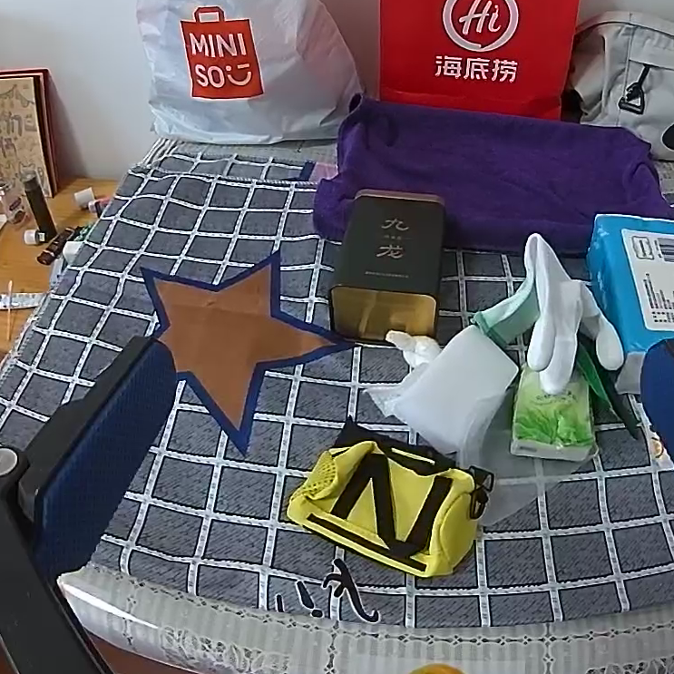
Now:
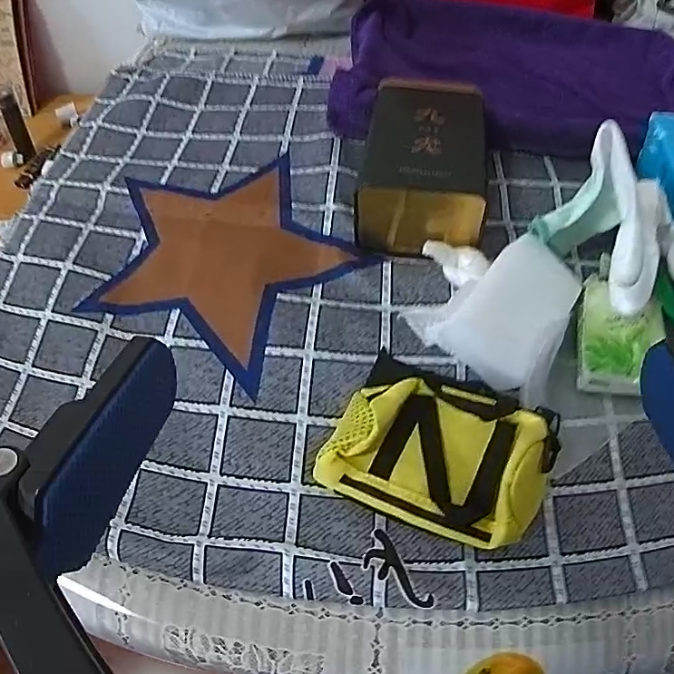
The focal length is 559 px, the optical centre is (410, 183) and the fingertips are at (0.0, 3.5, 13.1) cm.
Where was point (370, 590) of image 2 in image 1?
[328, 606]
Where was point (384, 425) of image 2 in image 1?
[343, 476]
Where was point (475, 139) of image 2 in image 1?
[433, 245]
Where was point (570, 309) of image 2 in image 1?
[505, 388]
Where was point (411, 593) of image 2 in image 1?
[360, 609]
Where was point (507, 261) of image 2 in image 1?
[453, 348]
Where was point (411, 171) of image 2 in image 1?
[375, 274]
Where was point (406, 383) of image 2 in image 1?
[363, 444]
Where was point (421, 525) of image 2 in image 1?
[372, 556]
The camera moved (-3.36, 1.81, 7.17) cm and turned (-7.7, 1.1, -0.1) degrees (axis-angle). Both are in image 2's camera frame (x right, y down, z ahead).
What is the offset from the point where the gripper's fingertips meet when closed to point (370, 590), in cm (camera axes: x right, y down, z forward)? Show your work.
Match in image 1: (328, 606)
Lens distortion: too large to triangulate
Depth ≈ 20.4 cm
Right of the camera ≈ -1.8 cm
Down from the camera ≈ 18.5 cm
From the fingertips = (right, down, depth) - fingertips = (-1.8, 18.5, 20.4) - (0.0, 3.5, 13.1) = (-1.8, 15.0, 7.3) cm
Would closing now pinch that exact spot? no
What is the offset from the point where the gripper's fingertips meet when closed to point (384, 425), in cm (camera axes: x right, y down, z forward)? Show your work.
Match in image 1: (343, 476)
Lens distortion: too large to triangulate
Depth ≈ 25.4 cm
Right of the camera ≈ -1.3 cm
Down from the camera ≈ 11.8 cm
From the fingertips = (right, down, depth) - fingertips = (-1.3, 11.8, 25.4) - (0.0, 3.5, 13.1) = (-1.3, 8.3, 12.3) cm
Would closing now pinch that exact spot? no
